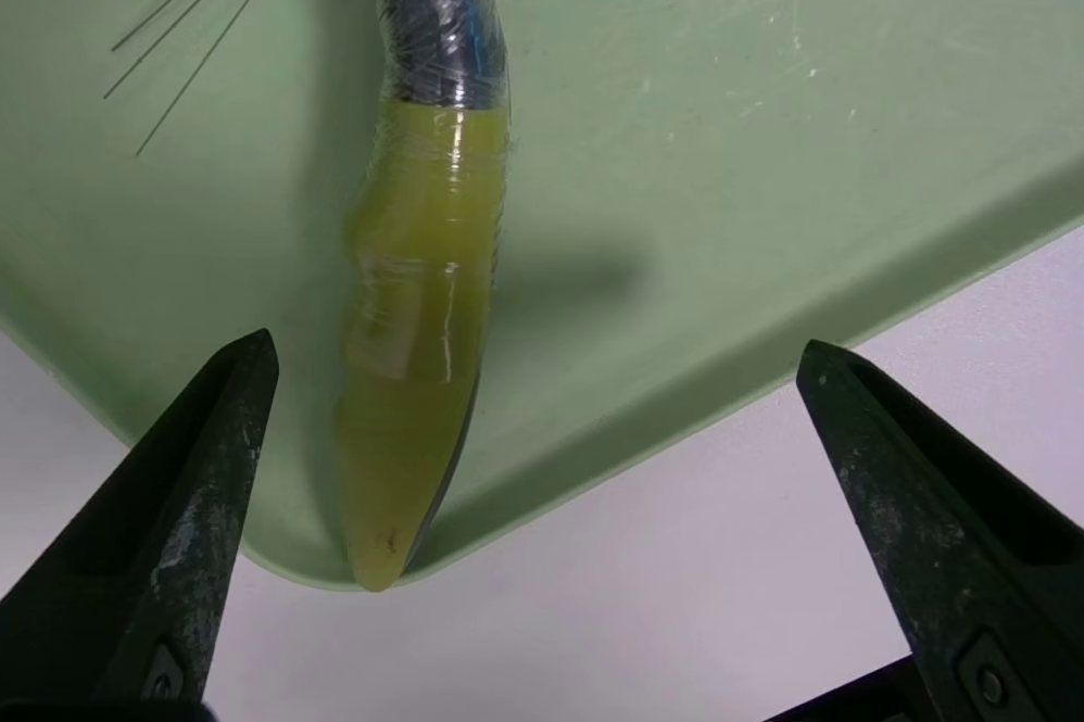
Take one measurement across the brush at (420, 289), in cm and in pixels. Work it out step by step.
Actual span ≈ 2.4 cm
Edge pixels: (358, 282), (490, 298)
Apparent span = √((490 − 358)² + (298 − 282)²) = 133 px
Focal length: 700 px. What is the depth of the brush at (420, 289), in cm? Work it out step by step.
Distance = focal length × actual span / apparent span = 700 × 2.4 / 133 = 12.6 cm
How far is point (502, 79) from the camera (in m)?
0.113
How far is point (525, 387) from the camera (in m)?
0.169
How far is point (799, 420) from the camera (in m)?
0.184
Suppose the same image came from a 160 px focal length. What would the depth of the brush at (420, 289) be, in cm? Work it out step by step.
Distance = focal length × actual span / apparent span = 160 × 2.4 / 133 = 2.9 cm
